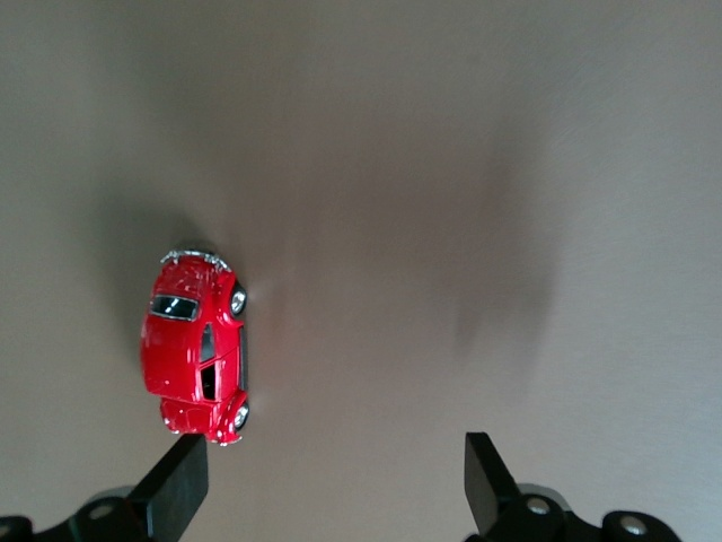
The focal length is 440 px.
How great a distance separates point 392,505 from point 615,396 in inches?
5.26

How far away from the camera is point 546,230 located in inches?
7.37

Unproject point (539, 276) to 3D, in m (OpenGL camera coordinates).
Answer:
(0.078, 0.000, -0.193)

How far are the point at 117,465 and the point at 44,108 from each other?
230mm

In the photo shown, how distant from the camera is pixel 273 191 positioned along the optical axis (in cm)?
21.5

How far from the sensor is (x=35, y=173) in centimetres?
24.9

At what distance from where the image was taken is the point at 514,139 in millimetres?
181

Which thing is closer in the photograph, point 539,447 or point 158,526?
point 158,526

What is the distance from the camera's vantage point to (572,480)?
8.47 inches

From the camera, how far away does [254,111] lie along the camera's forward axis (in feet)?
0.676

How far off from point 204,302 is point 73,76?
137 mm

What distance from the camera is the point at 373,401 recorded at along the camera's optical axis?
23.2 centimetres

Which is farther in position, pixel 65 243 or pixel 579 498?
pixel 65 243

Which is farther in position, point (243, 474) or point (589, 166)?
point (243, 474)

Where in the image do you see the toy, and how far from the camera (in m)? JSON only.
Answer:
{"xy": [195, 350], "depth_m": 0.215}

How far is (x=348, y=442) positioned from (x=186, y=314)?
4.38 inches

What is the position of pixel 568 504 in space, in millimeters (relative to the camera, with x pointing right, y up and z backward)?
(103, -115, -219)

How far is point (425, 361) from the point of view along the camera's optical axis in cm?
21.8
